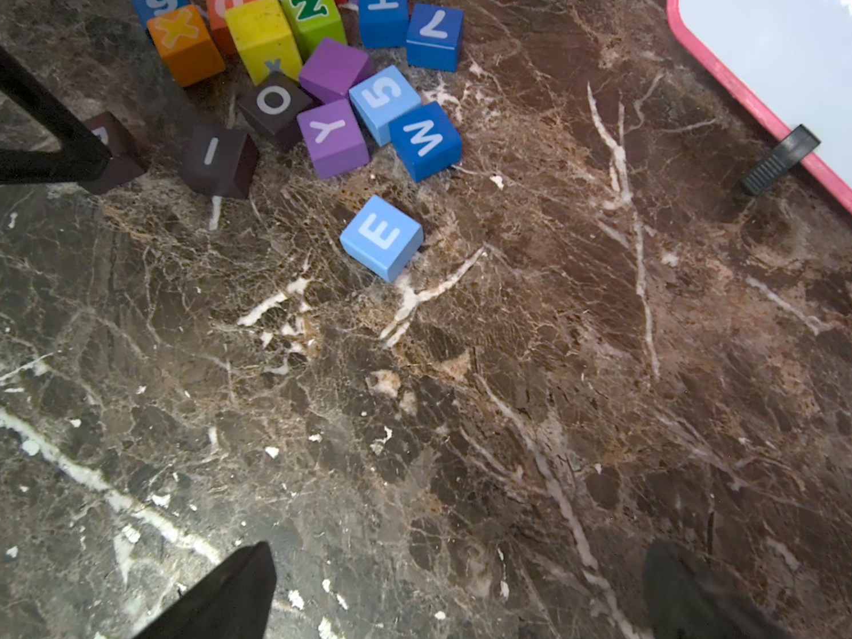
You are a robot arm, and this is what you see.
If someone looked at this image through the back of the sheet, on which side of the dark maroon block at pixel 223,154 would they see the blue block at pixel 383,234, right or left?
left
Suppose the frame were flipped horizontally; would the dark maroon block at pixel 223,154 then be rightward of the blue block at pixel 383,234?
yes
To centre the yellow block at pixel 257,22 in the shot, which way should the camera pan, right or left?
left
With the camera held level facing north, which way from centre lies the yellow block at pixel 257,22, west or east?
west
